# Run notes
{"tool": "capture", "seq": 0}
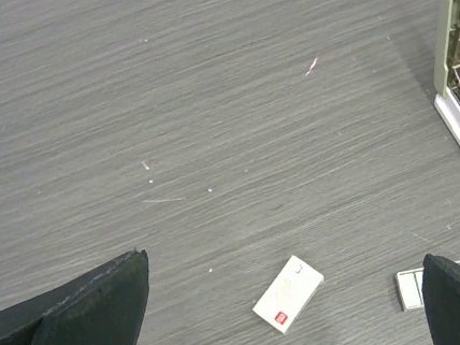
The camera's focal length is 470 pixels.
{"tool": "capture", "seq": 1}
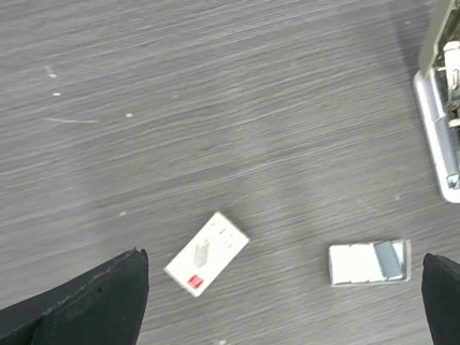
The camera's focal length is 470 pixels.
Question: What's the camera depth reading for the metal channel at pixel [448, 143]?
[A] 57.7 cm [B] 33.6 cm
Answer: B

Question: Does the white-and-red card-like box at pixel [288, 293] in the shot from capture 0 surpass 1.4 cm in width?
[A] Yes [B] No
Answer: A

